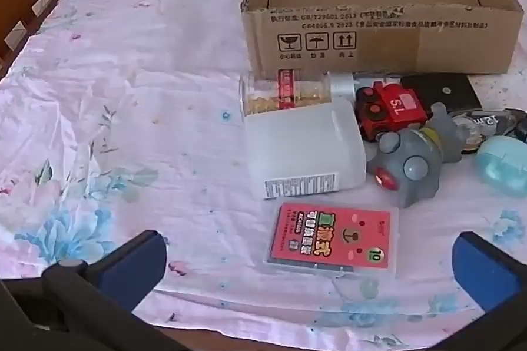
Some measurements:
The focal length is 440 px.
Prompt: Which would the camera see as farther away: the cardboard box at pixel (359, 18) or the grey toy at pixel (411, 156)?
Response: cardboard box

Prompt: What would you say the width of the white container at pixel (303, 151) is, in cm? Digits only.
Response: 8.0

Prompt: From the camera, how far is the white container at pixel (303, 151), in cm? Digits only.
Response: 30.4

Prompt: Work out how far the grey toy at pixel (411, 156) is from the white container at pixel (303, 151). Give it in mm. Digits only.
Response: 75

